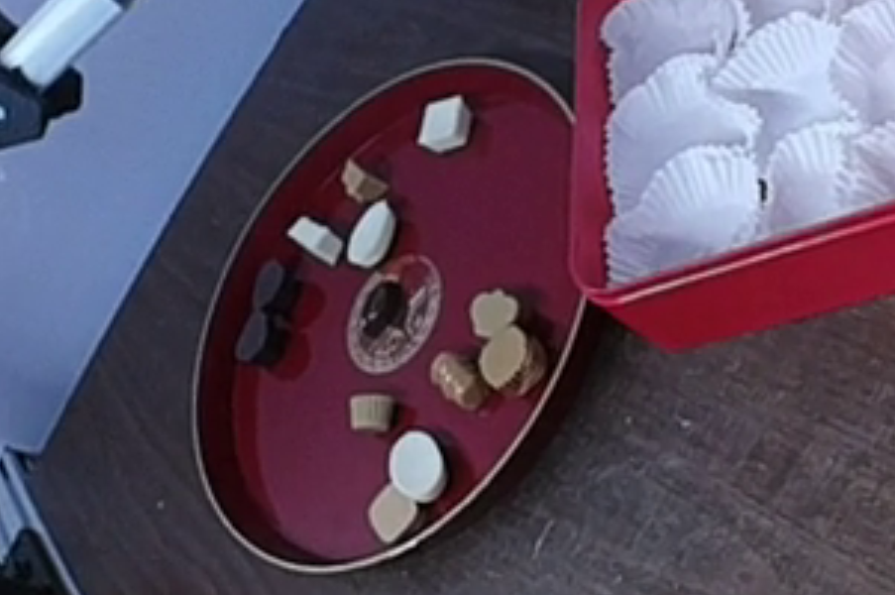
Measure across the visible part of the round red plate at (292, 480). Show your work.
True span ≈ 30.1 cm
Edges: (297, 570), (495, 63)
Span in the image = √((495 - 297)² + (570 - 63)²) = 544 px
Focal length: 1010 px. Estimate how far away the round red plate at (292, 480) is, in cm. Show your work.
Distance from the camera = focal length · true span / span in the image = 1010 · 30.1 / 544 = 55.9 cm
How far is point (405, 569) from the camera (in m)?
0.459
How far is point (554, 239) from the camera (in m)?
0.505
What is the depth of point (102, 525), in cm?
63.3
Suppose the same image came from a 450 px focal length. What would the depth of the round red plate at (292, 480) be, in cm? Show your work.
Distance from the camera = focal length · true span / span in the image = 450 · 30.1 / 544 = 24.9 cm
